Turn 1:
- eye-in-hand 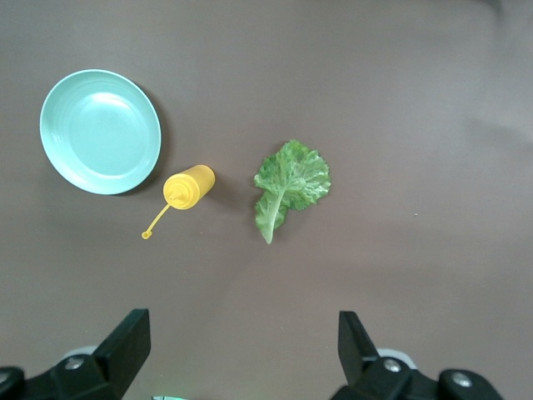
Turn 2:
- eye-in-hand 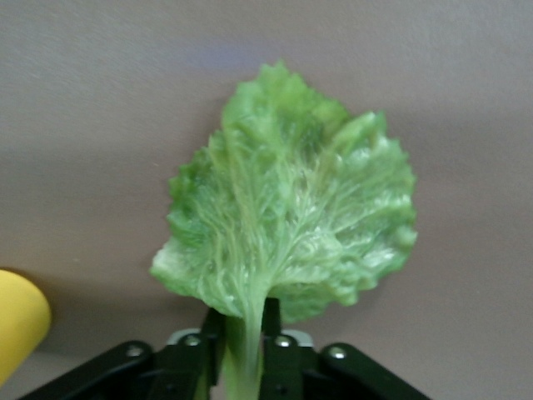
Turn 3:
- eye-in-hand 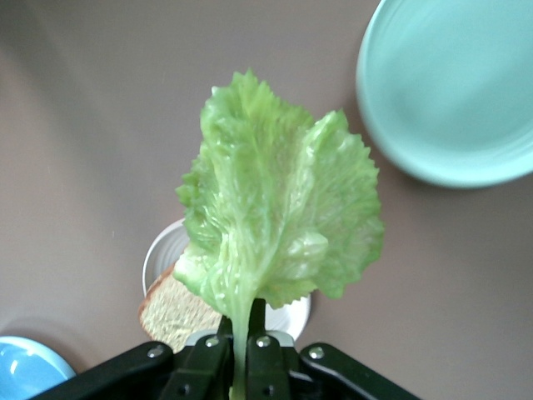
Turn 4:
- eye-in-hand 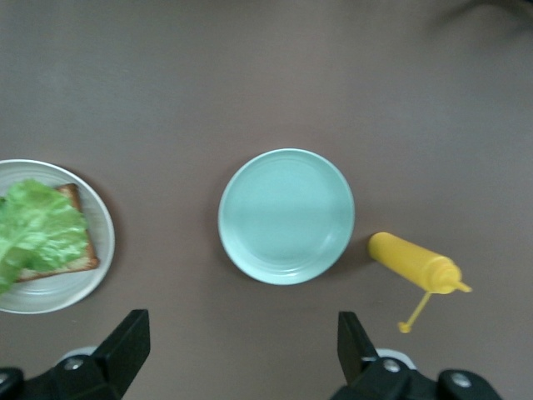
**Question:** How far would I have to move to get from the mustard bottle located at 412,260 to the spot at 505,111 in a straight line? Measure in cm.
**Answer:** 33.2 cm.

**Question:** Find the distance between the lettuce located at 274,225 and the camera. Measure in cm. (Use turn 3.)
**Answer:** 13.2 cm.

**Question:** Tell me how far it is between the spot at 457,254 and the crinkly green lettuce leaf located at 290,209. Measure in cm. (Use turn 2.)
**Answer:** 9.8 cm.

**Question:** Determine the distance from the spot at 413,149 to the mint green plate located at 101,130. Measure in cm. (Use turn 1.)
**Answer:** 52.7 cm.

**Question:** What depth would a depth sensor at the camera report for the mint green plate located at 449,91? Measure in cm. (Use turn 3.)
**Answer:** 28.4 cm.

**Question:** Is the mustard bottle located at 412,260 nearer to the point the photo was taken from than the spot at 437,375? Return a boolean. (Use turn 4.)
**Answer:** True

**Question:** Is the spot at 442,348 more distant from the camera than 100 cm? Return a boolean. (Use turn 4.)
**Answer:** False

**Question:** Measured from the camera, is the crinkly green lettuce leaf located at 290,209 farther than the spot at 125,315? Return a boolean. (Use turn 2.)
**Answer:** False

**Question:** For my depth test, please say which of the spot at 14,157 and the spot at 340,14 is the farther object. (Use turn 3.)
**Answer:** The spot at 14,157.

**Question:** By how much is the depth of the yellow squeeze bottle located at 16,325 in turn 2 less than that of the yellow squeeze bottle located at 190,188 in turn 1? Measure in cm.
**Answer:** 27.5 cm.

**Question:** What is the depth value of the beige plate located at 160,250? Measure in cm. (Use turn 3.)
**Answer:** 37.4 cm.

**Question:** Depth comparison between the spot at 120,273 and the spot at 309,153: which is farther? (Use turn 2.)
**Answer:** The spot at 120,273.

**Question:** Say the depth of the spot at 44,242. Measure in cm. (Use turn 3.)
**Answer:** 43.0 cm.

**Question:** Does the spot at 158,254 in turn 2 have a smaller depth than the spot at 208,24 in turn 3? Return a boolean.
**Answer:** True

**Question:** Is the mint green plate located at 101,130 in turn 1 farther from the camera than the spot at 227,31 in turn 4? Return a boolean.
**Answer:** True

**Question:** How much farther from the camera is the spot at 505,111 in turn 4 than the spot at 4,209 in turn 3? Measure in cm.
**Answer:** 11.2 cm.

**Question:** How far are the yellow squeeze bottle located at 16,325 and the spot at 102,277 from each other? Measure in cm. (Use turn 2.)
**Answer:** 3.7 cm.

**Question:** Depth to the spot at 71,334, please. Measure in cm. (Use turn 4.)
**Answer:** 45.6 cm.

